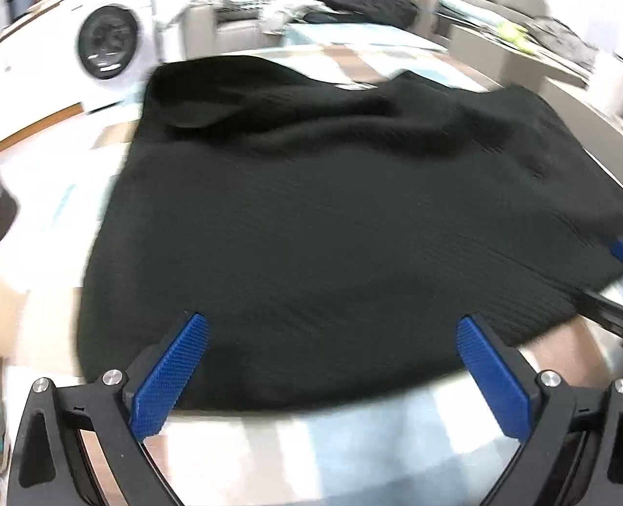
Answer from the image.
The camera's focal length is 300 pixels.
**Does pixel <181, 135> lie beyond 10cm of the camera? (Y/N)**
Y

**Please determine whether pixel <507, 282> is closer to the camera than pixel <293, 394>. (Y/N)**
N

**Which sits in front relative to the camera, pixel <141, 143> or pixel <361, 48>?**
pixel <141, 143>

**Looking at this photo, is pixel <284, 317> or pixel <315, 460> farther from where the picture was taken?**
pixel <284, 317>

**Compute the norm of the vector from pixel <181, 135> to pixel <284, 317>.**
18.3cm

